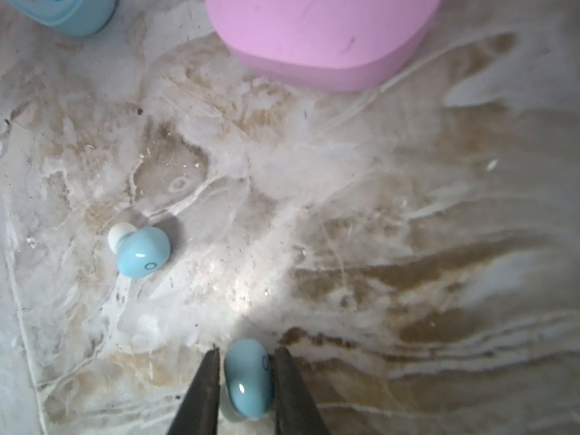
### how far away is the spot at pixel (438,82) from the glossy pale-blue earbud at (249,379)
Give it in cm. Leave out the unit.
9.8

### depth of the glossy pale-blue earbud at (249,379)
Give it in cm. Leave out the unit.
8.7

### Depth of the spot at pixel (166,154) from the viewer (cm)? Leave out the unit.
10.5

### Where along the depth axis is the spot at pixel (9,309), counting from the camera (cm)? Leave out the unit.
13.0

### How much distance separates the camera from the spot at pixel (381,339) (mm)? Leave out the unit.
93

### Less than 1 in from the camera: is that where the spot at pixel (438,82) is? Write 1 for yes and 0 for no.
0

